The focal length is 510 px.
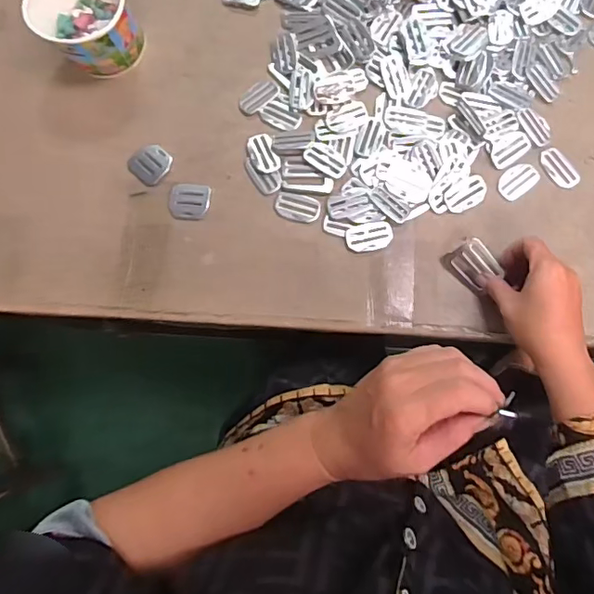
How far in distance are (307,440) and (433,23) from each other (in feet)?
1.475

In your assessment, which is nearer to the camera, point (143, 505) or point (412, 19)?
point (143, 505)

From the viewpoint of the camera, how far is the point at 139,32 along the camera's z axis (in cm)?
56.4

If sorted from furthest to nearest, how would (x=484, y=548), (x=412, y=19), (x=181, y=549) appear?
1. (x=412, y=19)
2. (x=484, y=548)
3. (x=181, y=549)

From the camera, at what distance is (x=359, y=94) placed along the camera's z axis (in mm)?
532

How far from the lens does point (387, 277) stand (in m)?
0.499

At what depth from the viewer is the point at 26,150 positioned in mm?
570

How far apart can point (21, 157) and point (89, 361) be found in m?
0.855

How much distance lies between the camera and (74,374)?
4.450 feet

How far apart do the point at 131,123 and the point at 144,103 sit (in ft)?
0.088

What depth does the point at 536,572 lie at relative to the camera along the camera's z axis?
508 millimetres

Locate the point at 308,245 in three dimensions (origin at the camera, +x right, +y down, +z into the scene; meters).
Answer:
(0.013, -0.054, 0.519)

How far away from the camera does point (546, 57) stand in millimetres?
507

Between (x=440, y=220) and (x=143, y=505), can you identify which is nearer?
(x=143, y=505)

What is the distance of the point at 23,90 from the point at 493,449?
656mm

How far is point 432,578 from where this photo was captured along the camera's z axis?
342mm

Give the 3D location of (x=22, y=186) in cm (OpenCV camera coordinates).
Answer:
(-28.2, -12.0, 57.2)

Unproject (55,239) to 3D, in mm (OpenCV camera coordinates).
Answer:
(-242, -62, 559)

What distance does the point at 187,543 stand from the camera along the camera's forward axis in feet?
1.219

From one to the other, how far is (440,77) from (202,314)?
1.159ft

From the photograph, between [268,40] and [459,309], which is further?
[268,40]

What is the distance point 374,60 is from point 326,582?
18.68 inches

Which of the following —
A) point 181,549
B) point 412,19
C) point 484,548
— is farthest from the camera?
point 412,19
